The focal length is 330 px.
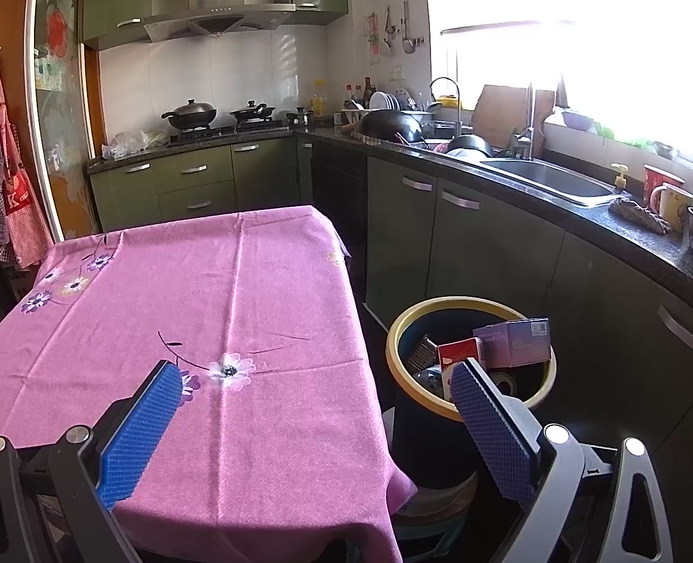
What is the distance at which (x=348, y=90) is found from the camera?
6.575 feet

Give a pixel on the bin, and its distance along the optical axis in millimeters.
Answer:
(434, 438), 399 millimeters

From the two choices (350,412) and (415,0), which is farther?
(415,0)

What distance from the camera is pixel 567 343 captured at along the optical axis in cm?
56.2

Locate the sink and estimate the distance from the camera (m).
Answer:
(553, 180), 0.881 m

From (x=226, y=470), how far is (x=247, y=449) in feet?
0.086

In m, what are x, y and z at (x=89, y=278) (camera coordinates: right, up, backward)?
(-0.457, 0.003, -0.470)

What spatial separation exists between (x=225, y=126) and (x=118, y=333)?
214.9cm

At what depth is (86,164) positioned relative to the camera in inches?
56.80

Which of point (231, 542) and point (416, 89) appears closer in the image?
point (231, 542)

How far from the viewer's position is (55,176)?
1045mm

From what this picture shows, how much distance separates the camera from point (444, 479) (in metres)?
0.453

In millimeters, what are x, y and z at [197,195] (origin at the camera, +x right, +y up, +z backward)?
(-868, 506, -1775)

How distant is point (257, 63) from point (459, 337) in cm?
234.5

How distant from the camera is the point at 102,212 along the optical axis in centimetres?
155.5

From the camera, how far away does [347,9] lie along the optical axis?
1.711 m

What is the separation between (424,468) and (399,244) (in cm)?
78.5

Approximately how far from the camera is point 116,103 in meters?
1.665

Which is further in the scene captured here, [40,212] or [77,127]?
[77,127]
